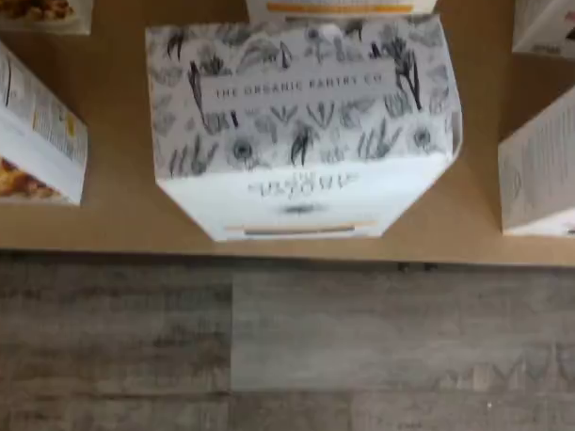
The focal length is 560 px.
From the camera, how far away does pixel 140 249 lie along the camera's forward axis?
402 mm

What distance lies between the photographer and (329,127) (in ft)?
0.73

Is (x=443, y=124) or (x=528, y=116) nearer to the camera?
(x=443, y=124)

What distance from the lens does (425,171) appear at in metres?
0.24

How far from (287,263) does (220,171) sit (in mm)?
257

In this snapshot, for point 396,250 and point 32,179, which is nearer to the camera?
point 32,179

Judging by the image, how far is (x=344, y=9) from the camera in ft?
1.18

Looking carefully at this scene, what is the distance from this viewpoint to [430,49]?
22.2 centimetres

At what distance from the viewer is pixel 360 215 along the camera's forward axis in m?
0.32

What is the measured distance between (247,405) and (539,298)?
253 millimetres

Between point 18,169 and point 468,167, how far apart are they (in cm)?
29.5

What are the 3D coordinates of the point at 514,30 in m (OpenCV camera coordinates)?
(0.169, -0.138, 0.427)

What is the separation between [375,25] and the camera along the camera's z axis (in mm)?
225

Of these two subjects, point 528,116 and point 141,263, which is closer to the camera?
point 528,116

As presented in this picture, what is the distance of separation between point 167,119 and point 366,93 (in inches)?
3.11

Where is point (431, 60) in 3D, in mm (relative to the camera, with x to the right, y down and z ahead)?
(56, -60, 221)

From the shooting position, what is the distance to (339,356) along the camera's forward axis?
45.8cm

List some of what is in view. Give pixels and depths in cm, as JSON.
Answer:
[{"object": "bottom shelf", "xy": [118, 218], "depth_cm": 40.6}]
